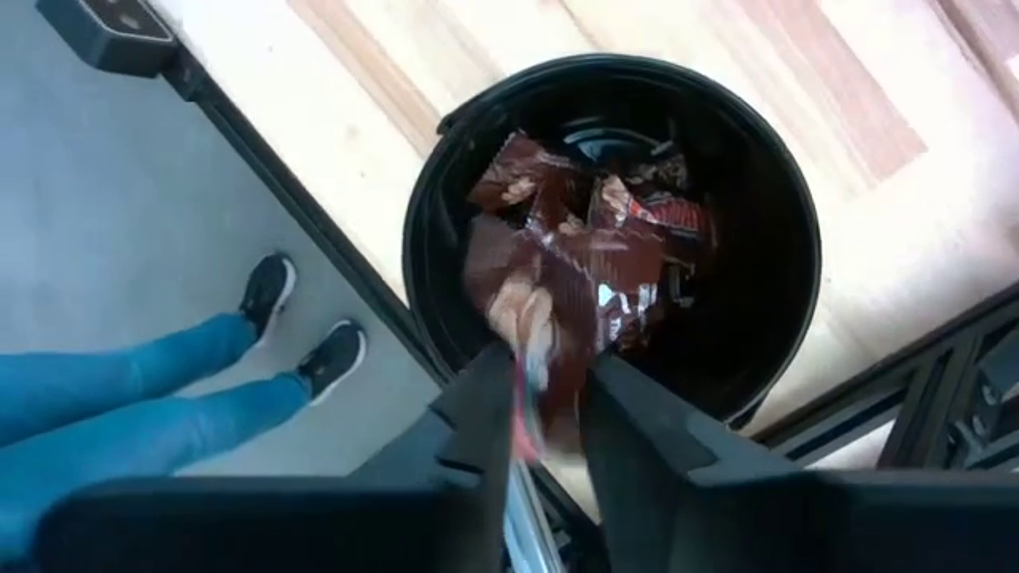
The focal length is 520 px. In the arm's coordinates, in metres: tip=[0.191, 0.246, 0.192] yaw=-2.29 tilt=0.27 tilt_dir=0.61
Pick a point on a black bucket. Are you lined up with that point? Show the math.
Black bucket: at (656, 94)
Where the gripper would land: (617, 217)
Gap right in the picture ~ 0.016 m
Gap up in the picture ~ 0.061 m
Picture right, in the arm's axes = (cos(yaw), sin(yaw)) = (cos(-2.29), sin(-2.29)) = (-0.659, -0.752)
Picture up, in the arm's axes = (-sin(yaw), cos(yaw)) = (0.752, -0.659)
Move = gap right * picture right + gap up * picture up = 0.016 * (-0.659, -0.752) + 0.061 * (0.752, -0.659) = (0.035, -0.052) m
New position = tip + move = (0.191, 0.246) + (0.035, -0.052) = (0.226, 0.194) m
Distance to move = sqrt(0.035**2 + (-0.052)**2) = 0.063 m
Lined up (within 0.02 m)? 0.063 >= 0.02, so no
